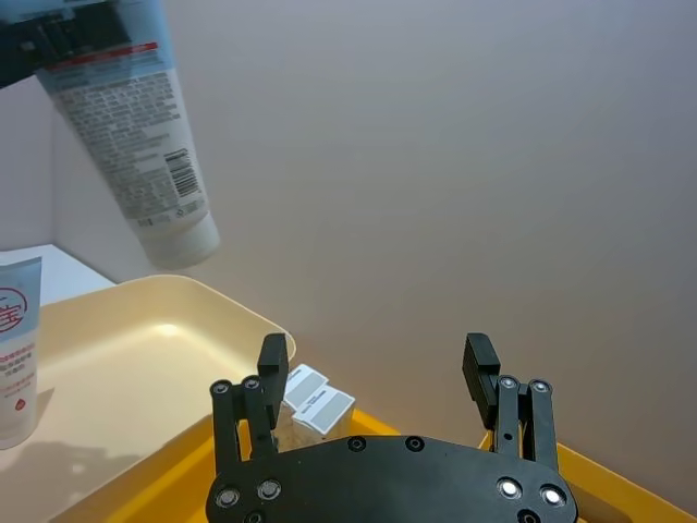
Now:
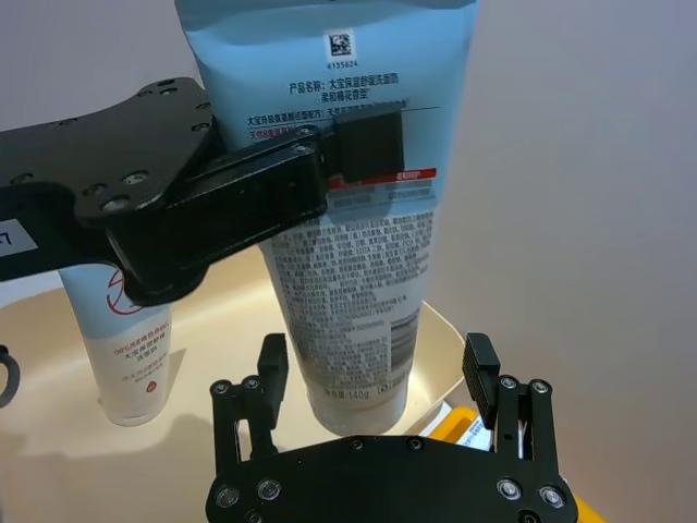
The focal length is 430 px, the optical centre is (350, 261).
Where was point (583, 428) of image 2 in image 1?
[379, 376]
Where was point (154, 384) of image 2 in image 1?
[22, 402]
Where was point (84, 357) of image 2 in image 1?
out of view
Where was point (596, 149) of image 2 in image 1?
[334, 180]
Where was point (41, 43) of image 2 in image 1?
out of view
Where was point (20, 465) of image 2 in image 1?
out of view
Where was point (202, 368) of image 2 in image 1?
[74, 401]
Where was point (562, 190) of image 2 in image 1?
[324, 210]
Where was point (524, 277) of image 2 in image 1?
[318, 275]
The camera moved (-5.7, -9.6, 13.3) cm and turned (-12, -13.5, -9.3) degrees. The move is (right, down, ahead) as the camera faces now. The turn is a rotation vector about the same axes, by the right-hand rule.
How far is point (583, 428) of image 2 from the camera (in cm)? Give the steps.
Same point in image 1: (379, 376)
Lens distortion: small
With the camera's turn undone = (379, 376) rotated by (12, 13.5, 9.3) degrees = (469, 297)
Shift in y = 297 - 428 = -131 px
Pixels from centre = 297 - 261 = 36 px
Depth = (focal length · move down - pixels from centre · move ahead) / shift = (430 · (-9.6) - 36 · 13.3) / (-131) = (-4128 - 478.8) / (-131) = -4606.8 / (-131) = 35.2 cm
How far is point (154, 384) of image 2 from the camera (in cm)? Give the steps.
Same point in image 1: (22, 402)
Lens distortion: small
With the camera's turn undone = (22, 402) rotated by (12, 13.5, 9.3) degrees = (159, 258)
Shift in y = 258 - 384 = -126 px
Pixels from centre = 258 - 261 = -3 px
Depth = (focal length · move down - pixels from centre · move ahead) / shift = (430 · (-9.6) - (-3) · 13.3) / (-126) = (-4128 - (-39.9)) / (-126) = -4088.1 / (-126) = 32.4 cm
